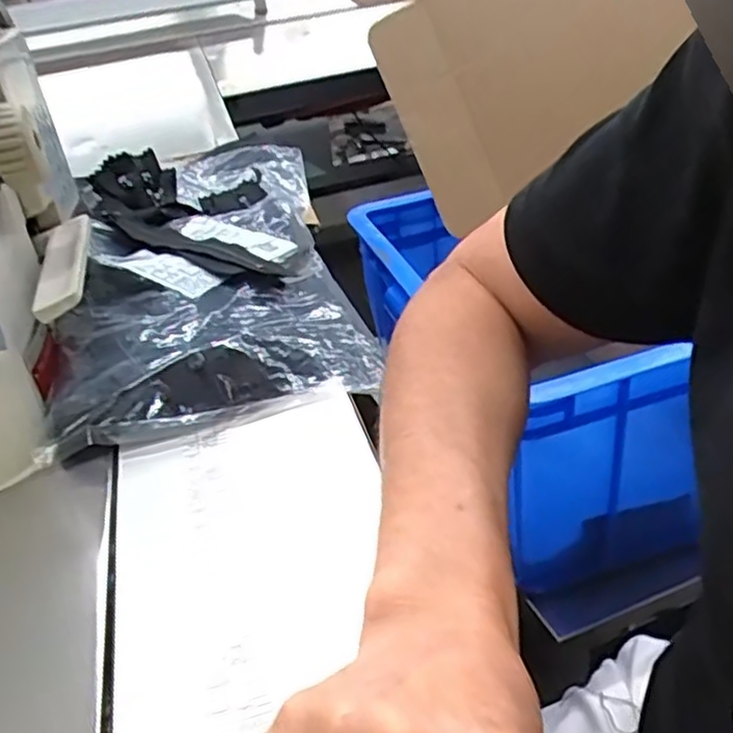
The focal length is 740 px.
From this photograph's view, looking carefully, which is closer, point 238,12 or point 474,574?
point 474,574

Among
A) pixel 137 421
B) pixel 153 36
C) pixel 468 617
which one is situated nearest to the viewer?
pixel 468 617

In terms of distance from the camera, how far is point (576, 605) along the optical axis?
1.860 ft

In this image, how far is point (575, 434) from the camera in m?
0.496

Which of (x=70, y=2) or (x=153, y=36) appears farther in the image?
(x=70, y=2)

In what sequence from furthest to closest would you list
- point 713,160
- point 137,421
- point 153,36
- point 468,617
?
point 153,36, point 137,421, point 713,160, point 468,617

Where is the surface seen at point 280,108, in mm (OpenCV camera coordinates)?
(-109, -327, 940)

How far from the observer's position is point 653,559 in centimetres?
58.2

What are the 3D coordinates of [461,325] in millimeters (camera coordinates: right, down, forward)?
(42, -18, 325)

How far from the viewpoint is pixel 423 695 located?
0.592 feet

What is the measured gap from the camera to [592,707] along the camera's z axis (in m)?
0.411

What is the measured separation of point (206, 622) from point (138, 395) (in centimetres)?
13.1

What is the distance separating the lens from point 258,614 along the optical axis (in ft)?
1.335

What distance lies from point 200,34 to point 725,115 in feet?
2.828

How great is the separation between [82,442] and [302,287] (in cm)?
15.0

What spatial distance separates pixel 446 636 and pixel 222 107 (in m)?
0.852

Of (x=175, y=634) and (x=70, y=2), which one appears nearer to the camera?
(x=175, y=634)

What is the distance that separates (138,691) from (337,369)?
0.644 feet

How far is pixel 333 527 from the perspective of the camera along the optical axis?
0.414m

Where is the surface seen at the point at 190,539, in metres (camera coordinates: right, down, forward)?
(-0.092, 0.091, 0.389)

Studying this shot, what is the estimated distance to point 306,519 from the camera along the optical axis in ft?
1.341

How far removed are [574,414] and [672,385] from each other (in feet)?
0.235

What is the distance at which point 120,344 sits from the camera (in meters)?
0.388
